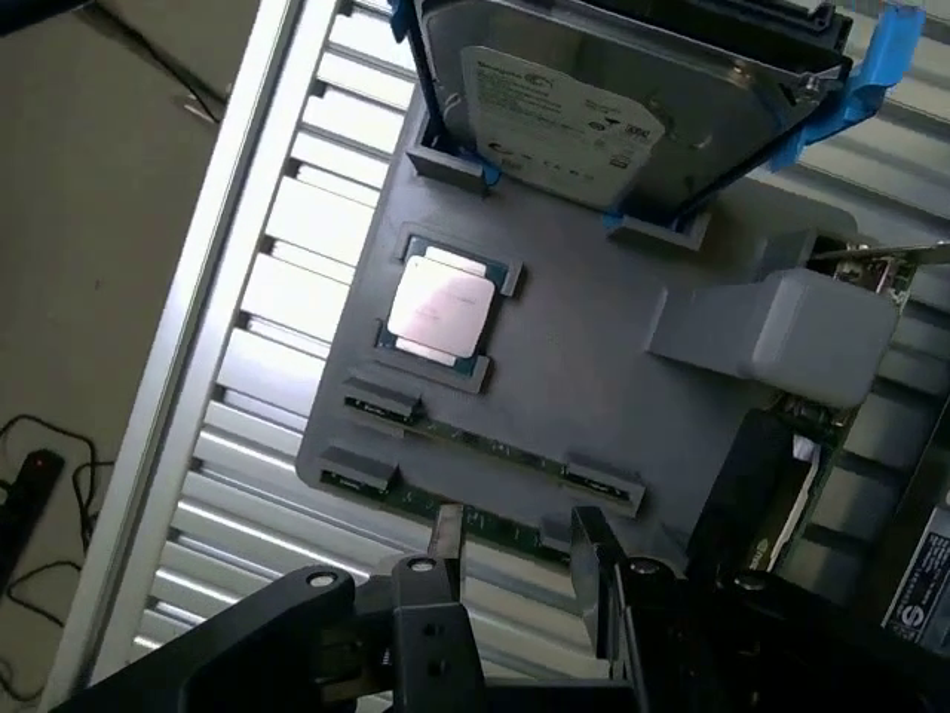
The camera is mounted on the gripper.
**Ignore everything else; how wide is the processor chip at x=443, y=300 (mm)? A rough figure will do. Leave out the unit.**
42

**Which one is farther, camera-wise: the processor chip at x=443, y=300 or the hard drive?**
processor chip

